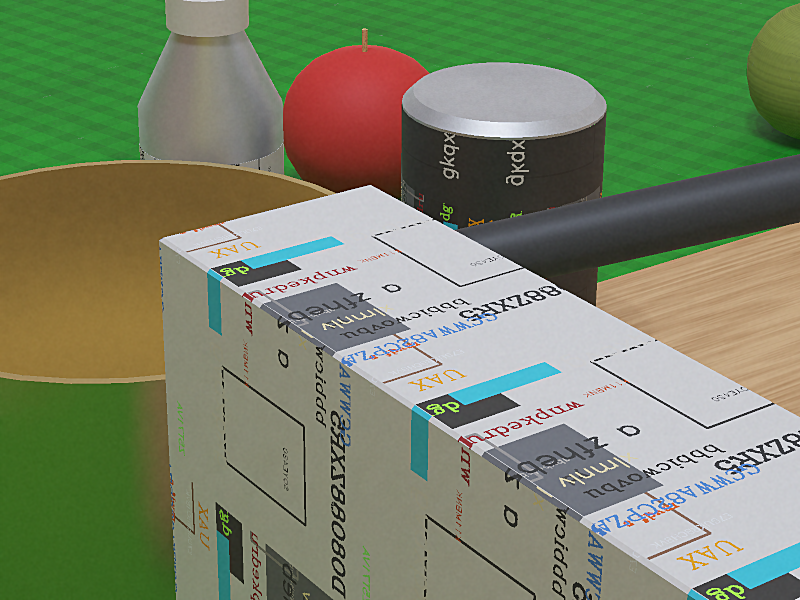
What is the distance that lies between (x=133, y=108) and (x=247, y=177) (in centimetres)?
35.2

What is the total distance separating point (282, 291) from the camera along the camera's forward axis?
1.405ft

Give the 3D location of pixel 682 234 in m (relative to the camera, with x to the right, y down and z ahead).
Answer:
(0.090, -0.021, 0.628)

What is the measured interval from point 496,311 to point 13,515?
0.668 ft

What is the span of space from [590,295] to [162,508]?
228mm

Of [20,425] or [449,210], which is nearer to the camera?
[20,425]

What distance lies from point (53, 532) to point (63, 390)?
0.047 meters

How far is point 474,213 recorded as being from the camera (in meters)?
0.698

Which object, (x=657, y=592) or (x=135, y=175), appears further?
(x=135, y=175)

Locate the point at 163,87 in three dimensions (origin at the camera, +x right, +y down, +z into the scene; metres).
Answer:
(-0.086, -0.077, 0.717)

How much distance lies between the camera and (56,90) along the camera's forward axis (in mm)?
1049

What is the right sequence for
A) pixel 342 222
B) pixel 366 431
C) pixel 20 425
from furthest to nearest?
pixel 20 425, pixel 342 222, pixel 366 431

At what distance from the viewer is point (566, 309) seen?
0.421 metres

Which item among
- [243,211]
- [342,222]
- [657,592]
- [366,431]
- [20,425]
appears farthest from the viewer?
[243,211]

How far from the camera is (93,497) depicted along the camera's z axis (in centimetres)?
55.8

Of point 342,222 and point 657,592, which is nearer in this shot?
point 657,592

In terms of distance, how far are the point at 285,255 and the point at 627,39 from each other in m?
0.722

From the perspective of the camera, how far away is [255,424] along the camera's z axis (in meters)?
0.437

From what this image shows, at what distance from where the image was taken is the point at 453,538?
38.1cm

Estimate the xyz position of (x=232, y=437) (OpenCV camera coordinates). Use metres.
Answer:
(-0.038, 0.031, 0.448)

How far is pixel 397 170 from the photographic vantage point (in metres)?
0.877

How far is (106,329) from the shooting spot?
0.715 metres

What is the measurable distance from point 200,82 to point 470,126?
100 mm
